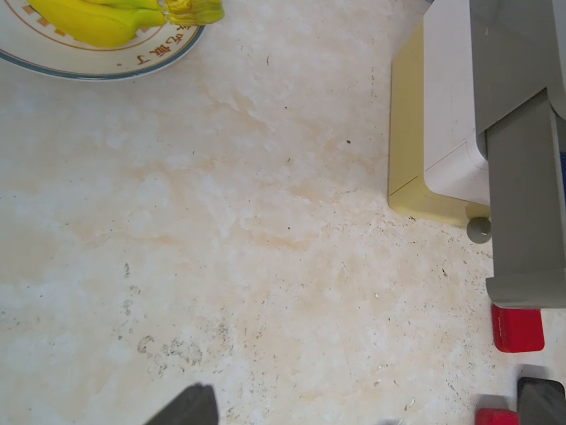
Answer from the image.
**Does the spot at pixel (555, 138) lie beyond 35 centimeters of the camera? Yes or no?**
no

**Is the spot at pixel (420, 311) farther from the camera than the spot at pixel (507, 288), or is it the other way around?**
the spot at pixel (420, 311)

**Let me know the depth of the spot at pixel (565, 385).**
Depth: 34.6 centimeters.

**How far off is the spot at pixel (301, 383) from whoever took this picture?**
Roughly 29.9 centimeters.

